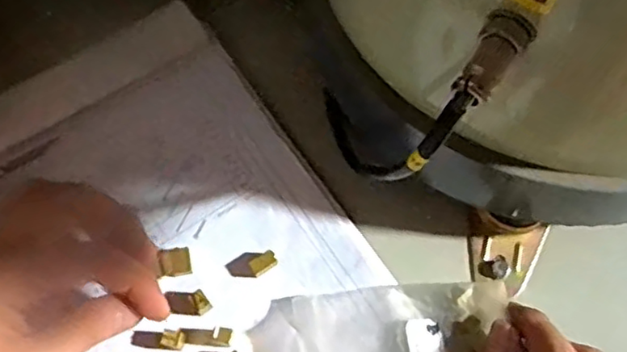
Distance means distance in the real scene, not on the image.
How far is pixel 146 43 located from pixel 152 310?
0.588 feet

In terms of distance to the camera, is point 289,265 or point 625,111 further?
point 289,265

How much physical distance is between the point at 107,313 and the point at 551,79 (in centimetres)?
24.7

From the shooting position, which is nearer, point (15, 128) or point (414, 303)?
point (414, 303)

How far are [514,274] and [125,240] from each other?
21.4cm

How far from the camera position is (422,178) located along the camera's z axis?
0.370 meters

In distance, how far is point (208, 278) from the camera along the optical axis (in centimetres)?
35.0

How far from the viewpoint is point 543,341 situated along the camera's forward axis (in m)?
0.299

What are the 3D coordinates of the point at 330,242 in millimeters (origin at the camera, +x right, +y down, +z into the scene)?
(9, 38, 354)

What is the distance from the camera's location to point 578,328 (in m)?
0.388

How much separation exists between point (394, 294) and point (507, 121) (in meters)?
0.111

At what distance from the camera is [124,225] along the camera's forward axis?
12.26 inches

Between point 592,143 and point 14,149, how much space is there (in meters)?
0.324

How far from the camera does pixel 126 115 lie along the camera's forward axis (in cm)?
38.2

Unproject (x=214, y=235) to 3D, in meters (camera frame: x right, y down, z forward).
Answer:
(-0.057, 0.034, 0.359)

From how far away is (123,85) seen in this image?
389 millimetres

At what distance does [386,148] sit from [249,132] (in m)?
0.085

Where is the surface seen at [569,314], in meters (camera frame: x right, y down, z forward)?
(0.163, 0.088, 0.397)

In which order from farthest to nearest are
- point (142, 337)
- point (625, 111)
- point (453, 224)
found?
point (453, 224) → point (142, 337) → point (625, 111)

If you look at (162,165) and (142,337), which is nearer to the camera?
(142,337)

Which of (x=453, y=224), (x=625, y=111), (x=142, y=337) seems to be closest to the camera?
(x=625, y=111)

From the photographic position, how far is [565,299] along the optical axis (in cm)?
40.4

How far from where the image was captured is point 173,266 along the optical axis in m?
0.350
